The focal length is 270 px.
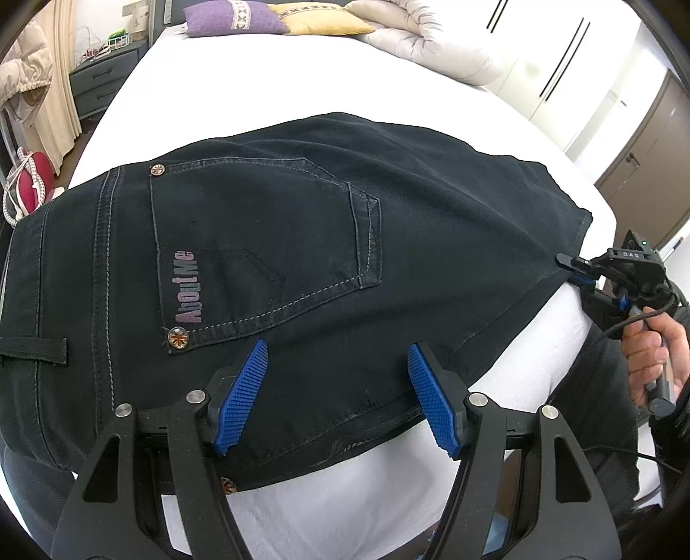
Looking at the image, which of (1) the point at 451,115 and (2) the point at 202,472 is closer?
(2) the point at 202,472

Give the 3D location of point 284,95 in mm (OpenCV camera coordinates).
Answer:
(-94, -328, 378)

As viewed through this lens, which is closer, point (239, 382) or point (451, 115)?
point (239, 382)

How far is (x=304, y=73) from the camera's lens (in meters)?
0.462

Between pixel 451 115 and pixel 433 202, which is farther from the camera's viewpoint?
pixel 451 115

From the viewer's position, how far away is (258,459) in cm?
9.8

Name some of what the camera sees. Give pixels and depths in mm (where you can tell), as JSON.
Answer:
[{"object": "white bed", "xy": [268, 82], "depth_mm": 401}, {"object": "rolled white duvet", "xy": [431, 38]}, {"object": "grey nightstand", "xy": [101, 82]}]

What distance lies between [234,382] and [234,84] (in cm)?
52.7

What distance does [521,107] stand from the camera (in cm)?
161.2

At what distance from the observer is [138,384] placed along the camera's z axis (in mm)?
94

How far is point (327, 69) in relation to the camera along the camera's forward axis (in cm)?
51.2

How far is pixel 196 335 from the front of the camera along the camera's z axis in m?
0.115

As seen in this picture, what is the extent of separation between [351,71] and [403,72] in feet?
0.951

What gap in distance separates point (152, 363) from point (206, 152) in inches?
6.22

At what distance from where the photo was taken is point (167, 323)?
11.3 cm

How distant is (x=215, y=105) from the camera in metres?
0.322

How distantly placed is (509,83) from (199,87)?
2670mm

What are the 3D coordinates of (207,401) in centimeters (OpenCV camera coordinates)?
(-4.1, 3.8, 7.1)
